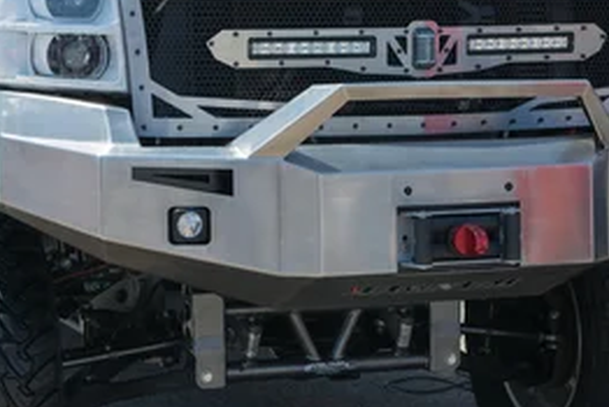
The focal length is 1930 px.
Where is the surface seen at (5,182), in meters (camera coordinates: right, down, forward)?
(-0.70, -0.05, 4.48)

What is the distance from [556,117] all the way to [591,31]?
25 cm

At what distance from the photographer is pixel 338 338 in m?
4.98

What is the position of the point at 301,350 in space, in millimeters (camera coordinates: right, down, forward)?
(-10, 387, 5121)

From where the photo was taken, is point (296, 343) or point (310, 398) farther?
point (310, 398)

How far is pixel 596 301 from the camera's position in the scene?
524 cm

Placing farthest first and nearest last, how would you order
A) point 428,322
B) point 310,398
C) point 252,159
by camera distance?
point 310,398, point 428,322, point 252,159

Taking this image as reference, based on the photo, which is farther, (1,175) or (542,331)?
(542,331)

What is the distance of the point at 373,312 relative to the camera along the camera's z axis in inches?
204

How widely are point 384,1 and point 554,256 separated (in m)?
0.72

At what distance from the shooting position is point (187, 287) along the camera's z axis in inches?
190

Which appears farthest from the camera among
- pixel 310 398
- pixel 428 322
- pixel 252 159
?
pixel 310 398

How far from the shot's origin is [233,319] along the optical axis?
4922mm

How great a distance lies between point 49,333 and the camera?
4.59 m

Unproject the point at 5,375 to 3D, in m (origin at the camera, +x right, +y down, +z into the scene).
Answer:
(-0.70, 0.40, 4.50)

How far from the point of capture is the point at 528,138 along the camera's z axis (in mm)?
4686

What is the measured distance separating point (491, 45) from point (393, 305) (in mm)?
671

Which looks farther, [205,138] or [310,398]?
[310,398]

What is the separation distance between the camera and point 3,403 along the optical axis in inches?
177

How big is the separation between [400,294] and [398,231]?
31cm

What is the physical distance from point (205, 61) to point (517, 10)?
802 millimetres

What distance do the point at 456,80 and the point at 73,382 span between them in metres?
1.27

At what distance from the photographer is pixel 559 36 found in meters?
4.75
